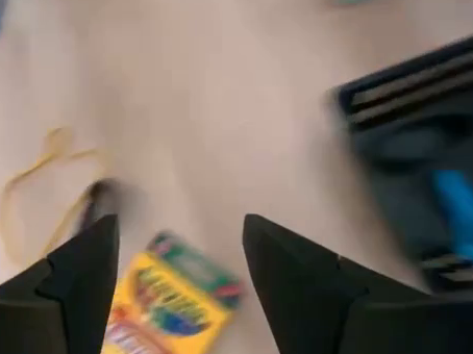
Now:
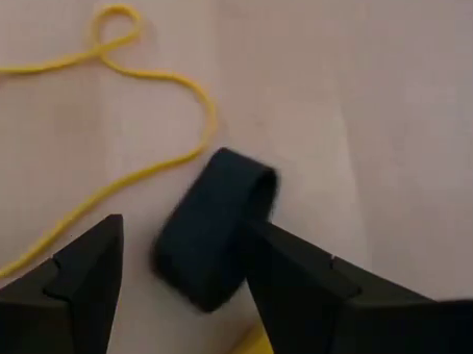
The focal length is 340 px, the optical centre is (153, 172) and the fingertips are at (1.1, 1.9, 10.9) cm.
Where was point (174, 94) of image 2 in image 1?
[88, 161]
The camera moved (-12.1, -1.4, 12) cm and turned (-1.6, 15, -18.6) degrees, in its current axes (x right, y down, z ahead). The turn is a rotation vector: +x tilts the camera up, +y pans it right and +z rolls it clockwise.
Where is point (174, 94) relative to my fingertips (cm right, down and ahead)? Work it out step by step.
In image 1: (88, 161)
Lens distortion: small
With the camera's turn undone = (88, 161) rotated by (1.6, -15, 18.6) degrees = (-1, 113)
Disparity in x = -1 - 174 = -175 px
Pixels from centre = -1 - 153 = -154 px
Depth = (focal length × move right - pixels from centre × move ahead) / disparity = (340 × (-12.1) - (-154) × 12) / (-175) = (-4114 - (-1848)) / (-175) = -2266 / (-175) = 12.9 cm
Right of the camera = (x - centre x) × depth / focal length = (174 - 153) × 12.9 / 340 = 0.8 cm
Down from the camera = (y - centre y) × depth / focal length = (94 - 172) × 12.9 / 340 = -3.0 cm
Offset = (right, down, depth) - fingertips = (0.8, -3.0, 12.9) - (1.1, 1.9, 10.9) = (-0.3, -4.9, 2.0) cm
Between the fingers? no
